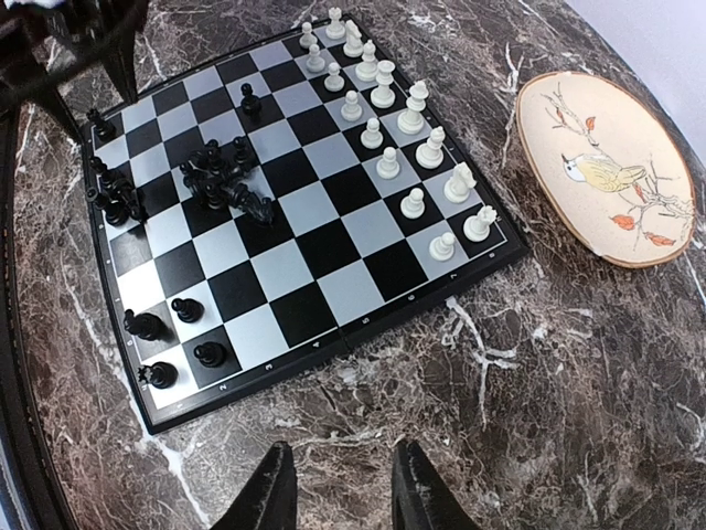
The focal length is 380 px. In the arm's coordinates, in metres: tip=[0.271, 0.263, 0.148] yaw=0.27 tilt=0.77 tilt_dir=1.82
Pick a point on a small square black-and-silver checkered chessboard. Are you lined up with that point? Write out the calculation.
Small square black-and-silver checkered chessboard: pixel (292, 293)
Where the gripper would land if lowered straight down: (341, 419)
Offset right in the image ≈ -0.029 m
Offset up in the image ≈ 0.078 m
Image right, in the arm's axes = (cos(yaw), sin(yaw)) = (cos(0.27), sin(0.27)) = (0.964, 0.267)
Image up, in the arm's axes = (-sin(yaw), cos(yaw)) = (-0.267, 0.964)
Move = offset right · image right + offset up · image up = -0.029 · (0.964, 0.267) + 0.078 · (-0.267, 0.964) = (-0.049, 0.067) m
New position = tip + move = (0.271, 0.263) + (-0.049, 0.067) = (0.222, 0.330) m
Length of the move = √((-0.049)² + 0.067²) = 0.083 m
Lined up (within 0.02 m)? 0.083 ≥ 0.02, so no
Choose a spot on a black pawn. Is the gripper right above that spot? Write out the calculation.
Black pawn: pixel (190, 309)
Where the gripper would land if lowered straight down: (341, 419)
Offset right in the image ≈ -0.093 m
Offset up in the image ≈ 0.065 m
Image right, in the arm's axes = (cos(yaw), sin(yaw)) = (cos(0.27), sin(0.27)) = (0.964, 0.267)
Image up, in the arm's axes = (-sin(yaw), cos(yaw)) = (-0.267, 0.964)
Move = offset right · image right + offset up · image up = -0.093 · (0.964, 0.267) + 0.065 · (-0.267, 0.964) = (-0.107, 0.038) m
New position = tip + move = (0.271, 0.263) + (-0.107, 0.038) = (0.164, 0.301) m
Length of the move = √((-0.107)² + 0.038²) = 0.114 m
Lined up (within 0.02 m)? 0.114 ≥ 0.02, so no
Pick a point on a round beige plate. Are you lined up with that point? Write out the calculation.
Round beige plate: pixel (611, 171)
Where the gripper would land if lowered straight down: (341, 419)
Offset right in the image ≈ 0.239 m
Offset up in the image ≈ 0.182 m
Image right, in the arm's axes = (cos(yaw), sin(yaw)) = (cos(0.27), sin(0.27)) = (0.964, 0.267)
Image up, in the arm's axes = (-sin(yaw), cos(yaw)) = (-0.267, 0.964)
Move = offset right · image right + offset up · image up = 0.239 · (0.964, 0.267) + 0.182 · (-0.267, 0.964) = (0.182, 0.239) m
New position = tip + move = (0.271, 0.263) + (0.182, 0.239) = (0.453, 0.502) m
Length of the move = √(0.182² + 0.239²) = 0.300 m
Lined up (within 0.02 m)? 0.300 ≥ 0.02, so no
